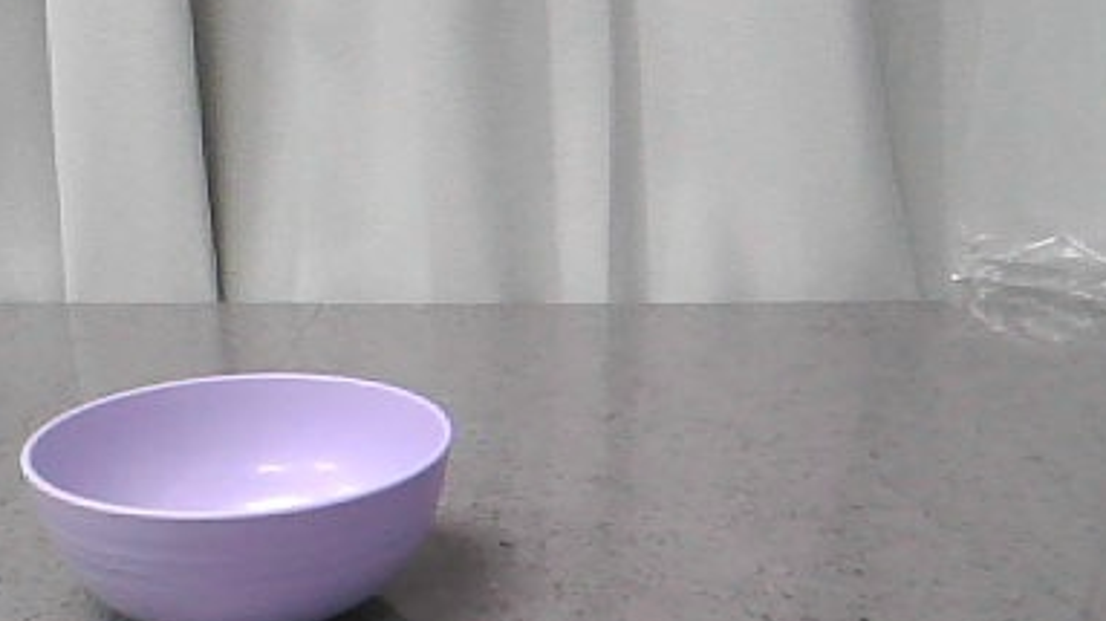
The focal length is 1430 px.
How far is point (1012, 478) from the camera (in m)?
0.560
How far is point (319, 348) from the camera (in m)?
0.758
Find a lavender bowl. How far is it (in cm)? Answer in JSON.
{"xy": [295, 463], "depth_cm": 50.1}
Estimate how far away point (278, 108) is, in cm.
84.2
